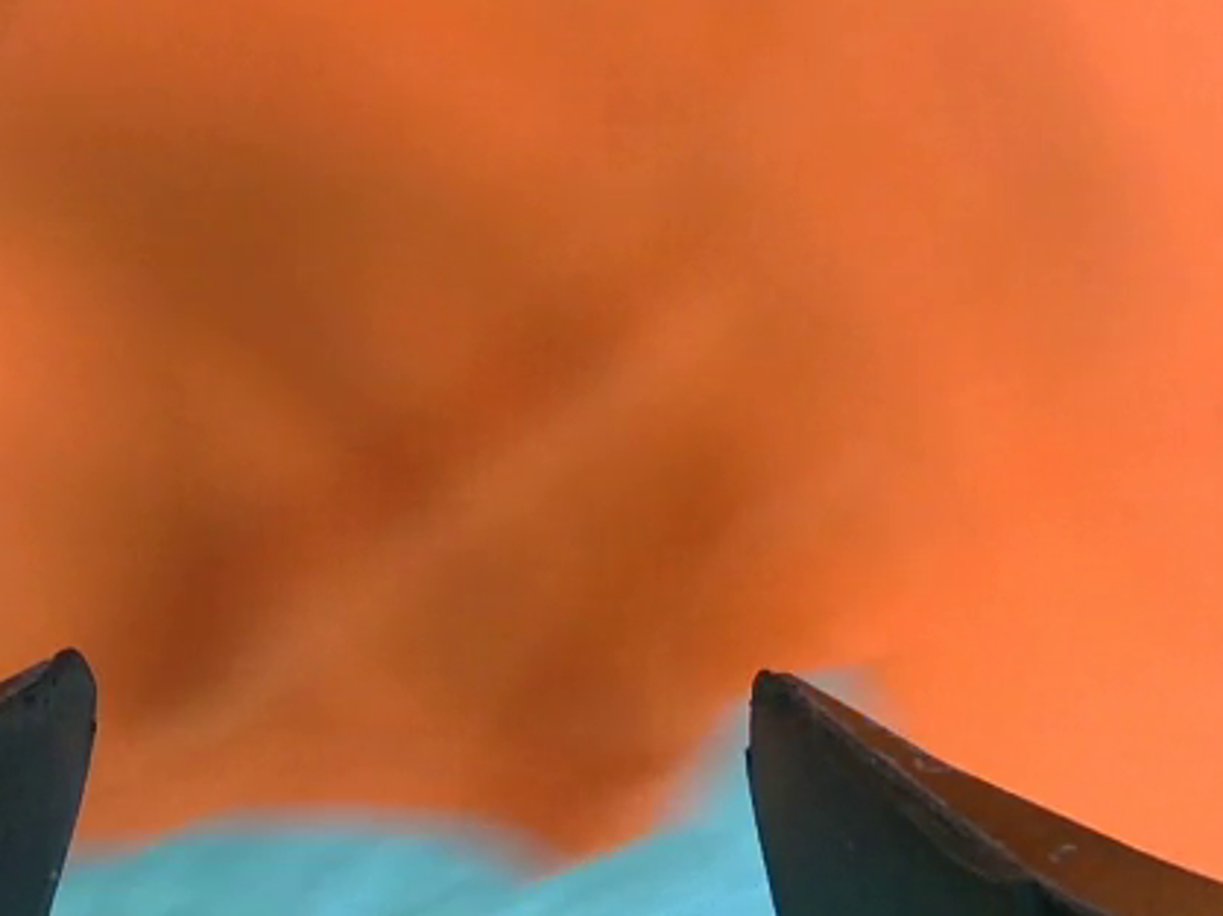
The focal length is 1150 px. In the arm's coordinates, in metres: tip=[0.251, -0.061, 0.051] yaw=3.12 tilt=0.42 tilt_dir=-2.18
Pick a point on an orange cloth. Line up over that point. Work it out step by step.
Orange cloth: at (519, 297)
Spot straight below the gripper: (359, 519)
Error right in the picture ≈ 0.025 m
Error up in the picture ≈ 0.037 m
Picture right, in the arm's axes = (cos(yaw), sin(yaw)) = (cos(3.12), sin(3.12)) = (-1.000, 0.022)
Picture up, in the arm's axes = (-sin(yaw), cos(yaw)) = (-0.022, -1.000)
Move = error right × picture right + error up × picture up = 0.025 × (-1.000, 0.022) + 0.037 × (-0.022, -1.000) = (-0.026, -0.036) m
New position = tip + move = (0.251, -0.061) + (-0.026, -0.036) = (0.225, -0.097) m
Distance to move = √((-0.026)² + (-0.036)²) = 0.044 m
Lined up to begin with (within 0.02 m)? 0.044 ≥ 0.02, so no
